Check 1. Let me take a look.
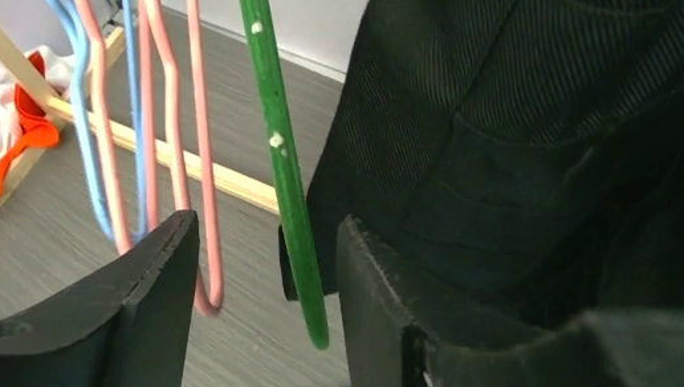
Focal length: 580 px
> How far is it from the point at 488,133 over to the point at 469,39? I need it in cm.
2.2 cm
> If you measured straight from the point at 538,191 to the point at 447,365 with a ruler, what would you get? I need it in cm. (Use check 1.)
approx 9.5 cm
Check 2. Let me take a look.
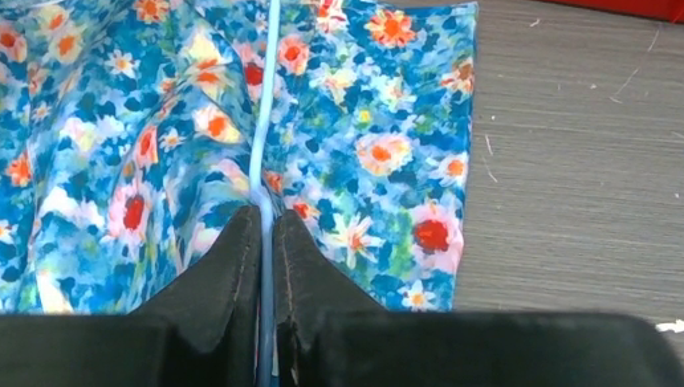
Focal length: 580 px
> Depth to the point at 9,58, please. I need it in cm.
It's 37.1 cm away.
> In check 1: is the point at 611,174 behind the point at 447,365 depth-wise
yes
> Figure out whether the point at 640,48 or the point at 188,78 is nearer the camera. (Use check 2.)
The point at 188,78 is closer.
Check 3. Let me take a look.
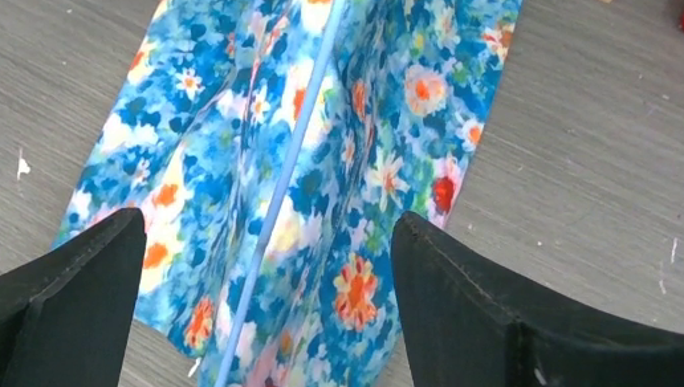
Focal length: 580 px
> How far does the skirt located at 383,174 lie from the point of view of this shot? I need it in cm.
The camera is 35.9 cm from the skirt located at 383,174.
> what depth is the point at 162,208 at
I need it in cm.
34.3 cm from the camera.
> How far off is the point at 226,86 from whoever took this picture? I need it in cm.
35.9 cm or so.
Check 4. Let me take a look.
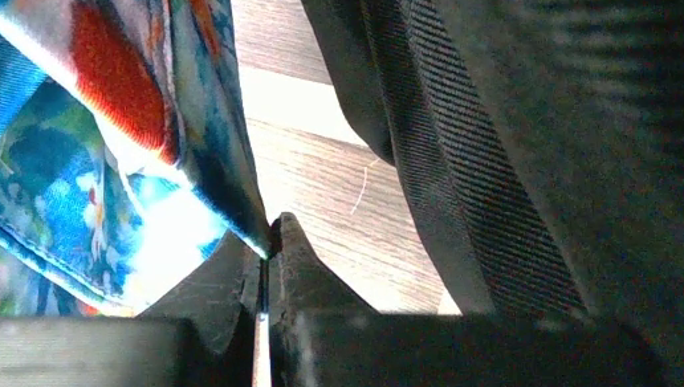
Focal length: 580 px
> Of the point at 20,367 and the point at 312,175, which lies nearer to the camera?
I'd say the point at 20,367.
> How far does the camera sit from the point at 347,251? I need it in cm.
31.3 cm from the camera.
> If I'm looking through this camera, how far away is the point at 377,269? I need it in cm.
About 30.6 cm.
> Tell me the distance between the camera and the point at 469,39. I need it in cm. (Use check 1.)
About 11.4 cm.
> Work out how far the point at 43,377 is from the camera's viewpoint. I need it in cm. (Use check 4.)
Looks like 3.0 cm.
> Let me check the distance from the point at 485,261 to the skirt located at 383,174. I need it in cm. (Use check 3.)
I'd say 24.9 cm.
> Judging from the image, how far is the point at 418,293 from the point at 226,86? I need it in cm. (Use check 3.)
My estimate is 26.5 cm.
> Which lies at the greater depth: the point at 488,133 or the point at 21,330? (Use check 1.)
The point at 488,133 is the more distant one.
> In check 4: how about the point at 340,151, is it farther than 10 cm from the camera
yes
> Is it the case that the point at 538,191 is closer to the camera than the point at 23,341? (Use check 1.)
no
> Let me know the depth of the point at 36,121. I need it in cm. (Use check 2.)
I'd estimate 35.2 cm.
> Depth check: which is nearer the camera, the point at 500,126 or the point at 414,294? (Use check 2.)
The point at 414,294, it seems.
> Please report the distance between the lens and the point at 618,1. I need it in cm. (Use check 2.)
Its depth is about 46.1 cm.
